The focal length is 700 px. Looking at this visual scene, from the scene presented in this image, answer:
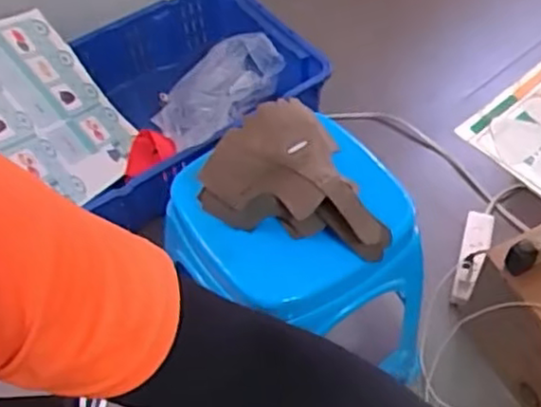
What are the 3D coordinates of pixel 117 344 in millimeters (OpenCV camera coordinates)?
(-77, 71, 352)

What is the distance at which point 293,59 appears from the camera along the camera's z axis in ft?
5.743

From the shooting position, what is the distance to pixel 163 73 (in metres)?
1.945

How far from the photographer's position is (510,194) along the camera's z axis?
63.27 inches

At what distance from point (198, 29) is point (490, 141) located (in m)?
1.298

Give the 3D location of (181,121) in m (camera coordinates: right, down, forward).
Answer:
(-0.209, -0.192, 1.653)

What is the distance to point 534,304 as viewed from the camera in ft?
3.596

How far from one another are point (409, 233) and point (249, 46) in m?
0.959

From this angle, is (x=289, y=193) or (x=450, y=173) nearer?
(x=289, y=193)

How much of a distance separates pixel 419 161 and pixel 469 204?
0.558 feet

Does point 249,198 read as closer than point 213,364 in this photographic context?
No

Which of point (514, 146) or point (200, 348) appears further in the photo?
point (514, 146)

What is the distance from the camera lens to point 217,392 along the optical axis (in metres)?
0.509

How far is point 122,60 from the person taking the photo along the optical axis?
6.345 feet

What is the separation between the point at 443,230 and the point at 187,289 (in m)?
1.338

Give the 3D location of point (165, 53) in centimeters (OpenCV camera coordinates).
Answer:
(-28.7, -40.9, 192.5)

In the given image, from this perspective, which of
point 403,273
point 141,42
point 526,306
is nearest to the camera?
point 403,273

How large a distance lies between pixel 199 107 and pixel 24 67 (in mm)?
394

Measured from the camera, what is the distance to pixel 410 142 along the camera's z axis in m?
1.801

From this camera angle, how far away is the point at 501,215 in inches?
60.94

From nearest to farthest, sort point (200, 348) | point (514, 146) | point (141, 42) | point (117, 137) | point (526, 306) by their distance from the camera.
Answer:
point (200, 348), point (514, 146), point (526, 306), point (117, 137), point (141, 42)

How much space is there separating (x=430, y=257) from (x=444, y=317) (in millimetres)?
338

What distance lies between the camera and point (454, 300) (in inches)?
54.91
